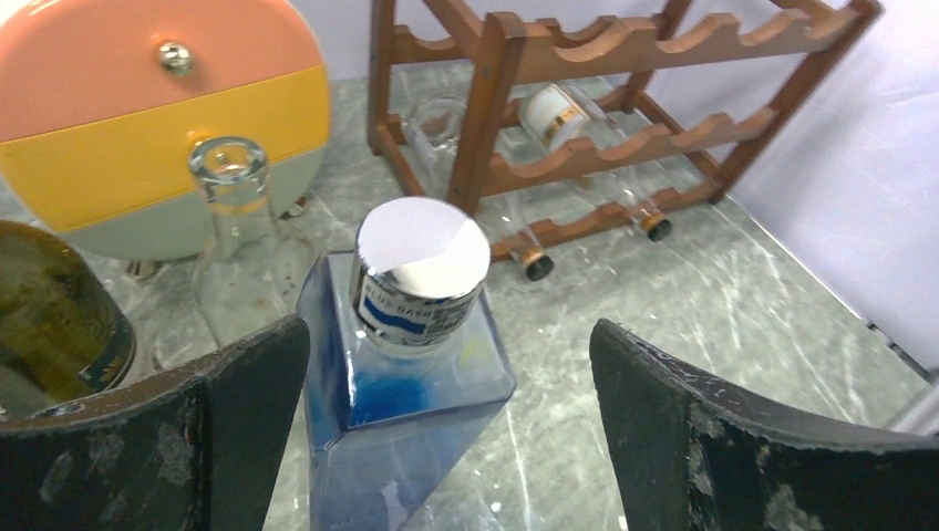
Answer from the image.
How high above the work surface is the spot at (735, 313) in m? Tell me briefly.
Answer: It's 0.000 meters up.
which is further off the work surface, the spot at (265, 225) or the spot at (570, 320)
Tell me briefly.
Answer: The spot at (265, 225) is higher.
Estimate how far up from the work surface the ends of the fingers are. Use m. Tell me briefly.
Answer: The tips are 0.271 meters up.
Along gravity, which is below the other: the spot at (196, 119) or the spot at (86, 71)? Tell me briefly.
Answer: It's the spot at (196, 119).
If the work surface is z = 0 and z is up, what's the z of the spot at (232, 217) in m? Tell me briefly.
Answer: It's 0.231 meters up.
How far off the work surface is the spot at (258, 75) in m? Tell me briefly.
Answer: Its height is 0.180 meters.
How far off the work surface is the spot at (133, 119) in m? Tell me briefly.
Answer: Its height is 0.171 meters.
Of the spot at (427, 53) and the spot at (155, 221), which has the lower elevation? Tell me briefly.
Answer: The spot at (155, 221) is lower.
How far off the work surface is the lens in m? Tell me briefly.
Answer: The camera is at 0.400 meters.
